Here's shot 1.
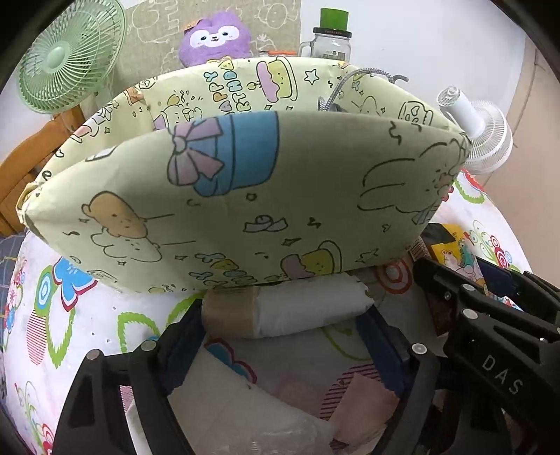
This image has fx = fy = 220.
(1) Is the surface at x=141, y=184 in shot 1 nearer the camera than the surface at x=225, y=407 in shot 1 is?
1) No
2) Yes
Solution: 2) Yes
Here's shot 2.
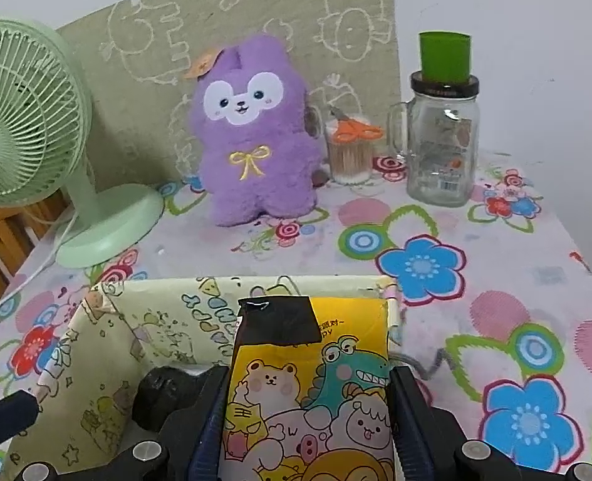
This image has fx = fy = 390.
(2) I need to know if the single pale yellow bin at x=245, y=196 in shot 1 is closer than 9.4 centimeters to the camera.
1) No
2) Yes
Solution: 2) Yes
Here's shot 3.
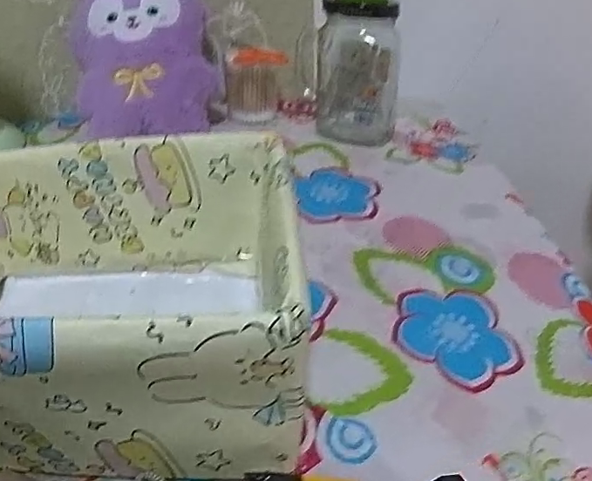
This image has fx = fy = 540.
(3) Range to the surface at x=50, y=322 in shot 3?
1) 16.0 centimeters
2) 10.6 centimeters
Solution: 1) 16.0 centimeters
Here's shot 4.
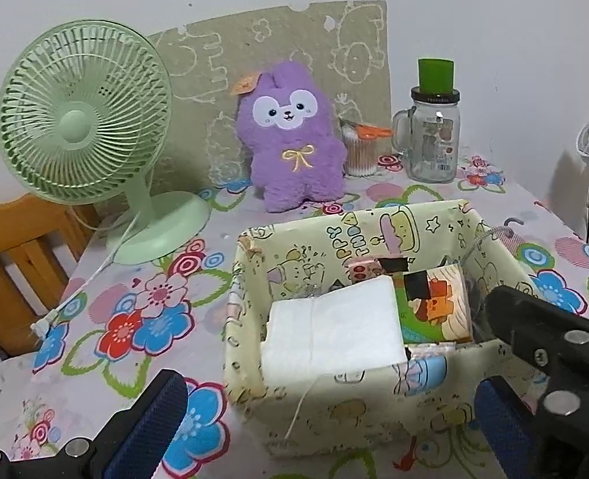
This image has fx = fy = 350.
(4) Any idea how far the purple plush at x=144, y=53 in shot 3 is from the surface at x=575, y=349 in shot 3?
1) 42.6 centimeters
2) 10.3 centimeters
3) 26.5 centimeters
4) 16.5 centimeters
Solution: 1) 42.6 centimeters
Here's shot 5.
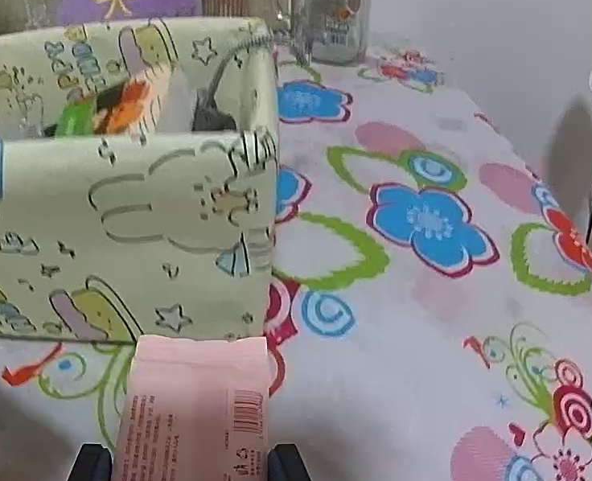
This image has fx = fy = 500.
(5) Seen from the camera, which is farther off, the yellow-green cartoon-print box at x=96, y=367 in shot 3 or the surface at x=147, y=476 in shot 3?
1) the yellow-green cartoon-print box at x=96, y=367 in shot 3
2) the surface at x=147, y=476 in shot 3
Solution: 2) the surface at x=147, y=476 in shot 3
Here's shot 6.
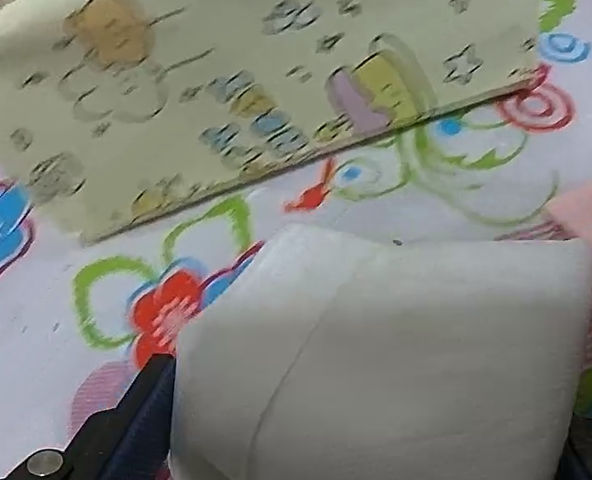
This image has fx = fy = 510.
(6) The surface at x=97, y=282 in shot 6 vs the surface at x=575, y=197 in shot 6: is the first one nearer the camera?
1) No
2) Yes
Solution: 1) No
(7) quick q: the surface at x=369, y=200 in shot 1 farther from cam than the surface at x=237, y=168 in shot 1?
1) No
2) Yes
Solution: 2) Yes
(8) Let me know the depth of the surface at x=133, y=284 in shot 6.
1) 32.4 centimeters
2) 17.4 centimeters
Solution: 2) 17.4 centimeters
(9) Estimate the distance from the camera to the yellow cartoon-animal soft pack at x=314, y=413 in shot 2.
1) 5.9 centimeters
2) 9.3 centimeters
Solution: 2) 9.3 centimeters
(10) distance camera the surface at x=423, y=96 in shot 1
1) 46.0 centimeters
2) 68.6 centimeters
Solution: 1) 46.0 centimeters
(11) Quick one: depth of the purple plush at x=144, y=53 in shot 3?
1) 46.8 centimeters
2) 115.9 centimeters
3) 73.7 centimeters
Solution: 1) 46.8 centimeters
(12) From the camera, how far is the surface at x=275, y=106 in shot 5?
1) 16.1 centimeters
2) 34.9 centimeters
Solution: 1) 16.1 centimeters
